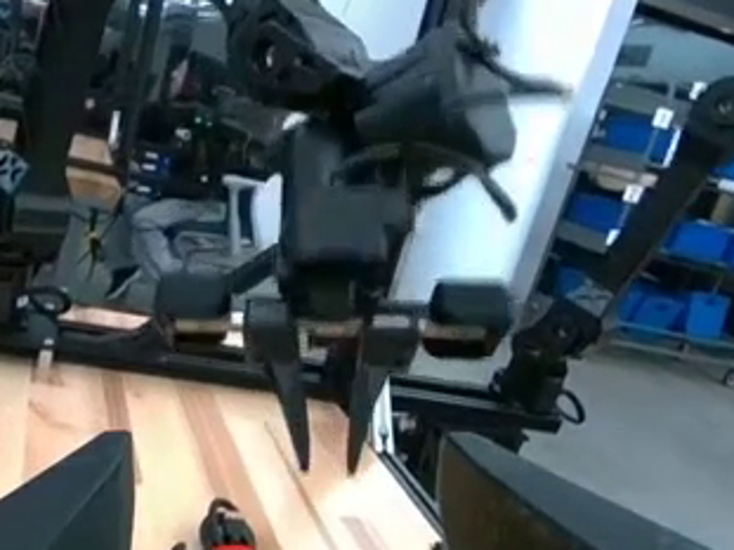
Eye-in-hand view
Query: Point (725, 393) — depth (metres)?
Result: 5.27 m
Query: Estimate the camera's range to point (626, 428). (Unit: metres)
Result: 4.01 m
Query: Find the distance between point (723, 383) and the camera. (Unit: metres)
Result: 5.56 m
